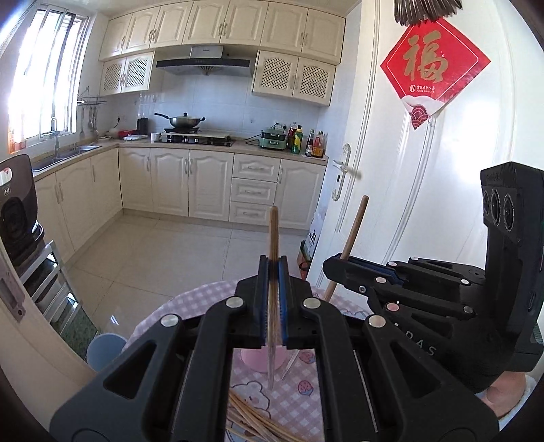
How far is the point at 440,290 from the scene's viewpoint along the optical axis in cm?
10.7

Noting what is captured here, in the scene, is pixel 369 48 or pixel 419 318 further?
pixel 369 48

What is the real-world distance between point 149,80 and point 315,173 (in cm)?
191.6

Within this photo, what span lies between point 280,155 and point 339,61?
1088 millimetres

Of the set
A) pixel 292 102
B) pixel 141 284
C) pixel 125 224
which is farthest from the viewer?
pixel 292 102

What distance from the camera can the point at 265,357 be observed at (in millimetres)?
249

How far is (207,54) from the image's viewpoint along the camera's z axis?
1461 millimetres

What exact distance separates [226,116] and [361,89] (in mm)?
1690

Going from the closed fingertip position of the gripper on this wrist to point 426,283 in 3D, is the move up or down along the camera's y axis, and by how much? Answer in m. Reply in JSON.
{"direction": "down", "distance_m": 0.021}

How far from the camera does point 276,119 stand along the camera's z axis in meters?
2.093

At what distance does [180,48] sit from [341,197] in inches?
78.04

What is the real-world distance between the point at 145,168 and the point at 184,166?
0.414 meters

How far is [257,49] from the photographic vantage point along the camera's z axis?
59.88 inches

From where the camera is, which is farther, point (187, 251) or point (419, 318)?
point (187, 251)

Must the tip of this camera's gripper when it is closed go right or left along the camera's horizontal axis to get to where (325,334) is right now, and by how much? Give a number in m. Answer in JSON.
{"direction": "right", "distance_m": 0.018}

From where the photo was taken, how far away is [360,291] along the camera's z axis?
123mm

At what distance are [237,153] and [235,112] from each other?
653 millimetres

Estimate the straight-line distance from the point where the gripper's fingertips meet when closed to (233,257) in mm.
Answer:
1554

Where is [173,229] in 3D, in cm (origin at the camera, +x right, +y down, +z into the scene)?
(-93.5, 18.4, 180.9)

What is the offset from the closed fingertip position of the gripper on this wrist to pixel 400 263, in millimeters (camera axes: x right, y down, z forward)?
(106, 10, 19)

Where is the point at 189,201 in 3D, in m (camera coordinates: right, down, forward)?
(-0.794, -0.077, 1.866)

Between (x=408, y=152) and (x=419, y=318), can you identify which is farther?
(x=408, y=152)

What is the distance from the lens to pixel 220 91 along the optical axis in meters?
1.919

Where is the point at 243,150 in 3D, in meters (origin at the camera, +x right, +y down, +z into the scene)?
(-0.253, -0.499, 1.706)

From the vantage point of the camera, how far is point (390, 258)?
556 mm

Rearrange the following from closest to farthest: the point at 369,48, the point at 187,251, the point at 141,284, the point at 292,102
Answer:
the point at 369,48
the point at 141,284
the point at 187,251
the point at 292,102

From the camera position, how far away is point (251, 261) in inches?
63.30
